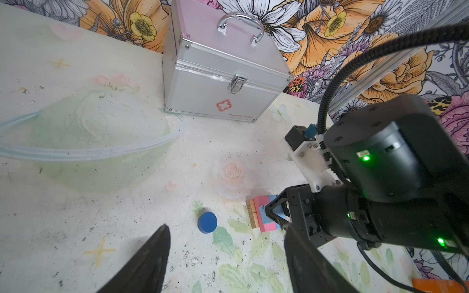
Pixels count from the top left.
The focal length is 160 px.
How far must the end effector move forward until its tips are level with the silver case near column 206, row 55 in m?
0.242
Gripper needs to go left or right to reach the silver case?
left
